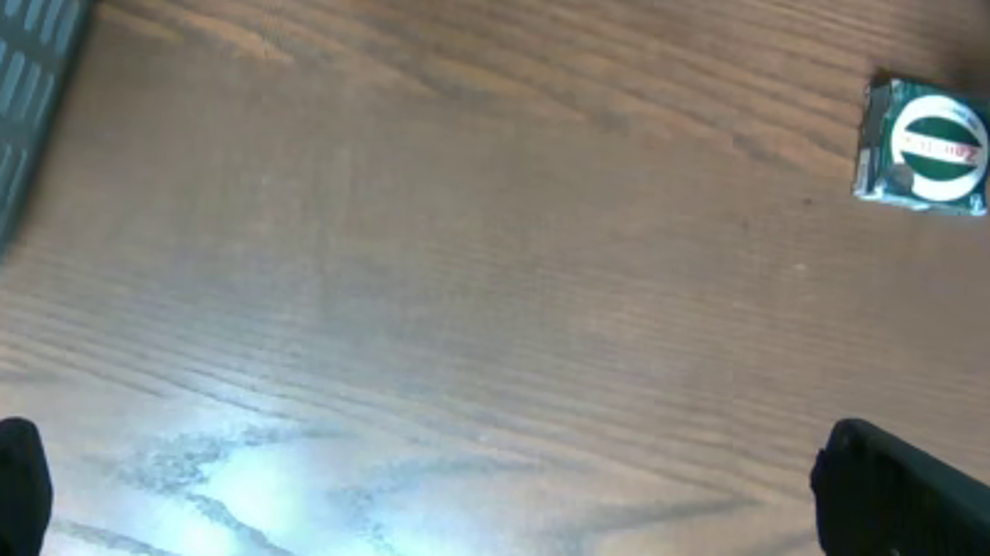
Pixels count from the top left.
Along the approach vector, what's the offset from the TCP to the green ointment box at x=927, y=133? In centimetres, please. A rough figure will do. 34 cm.
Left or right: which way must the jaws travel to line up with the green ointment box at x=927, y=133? Right.
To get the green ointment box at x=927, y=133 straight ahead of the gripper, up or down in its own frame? Down.
